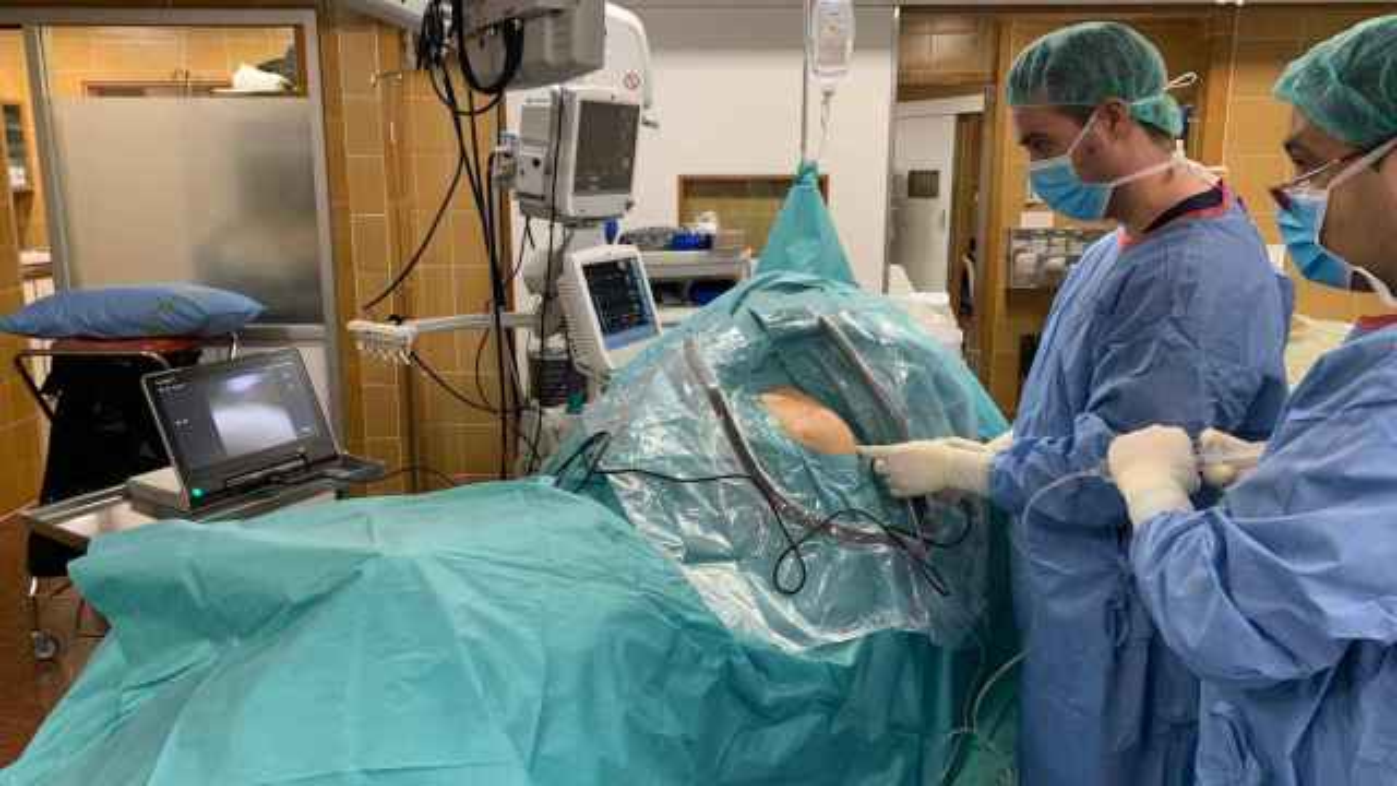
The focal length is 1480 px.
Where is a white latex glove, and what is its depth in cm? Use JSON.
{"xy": [933, 466], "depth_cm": 199.4}
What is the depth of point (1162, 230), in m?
1.924
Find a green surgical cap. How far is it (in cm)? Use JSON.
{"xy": [1096, 73], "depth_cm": 197.8}
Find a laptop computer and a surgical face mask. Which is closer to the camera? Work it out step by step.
Laptop computer: at (241, 433), depth ≈ 248.5 cm
Surgical face mask: at (1075, 188), depth ≈ 203.3 cm
Comparison: 203.3 < 248.5
Closer to the camera: surgical face mask
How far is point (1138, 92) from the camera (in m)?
1.985
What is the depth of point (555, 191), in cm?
255.2
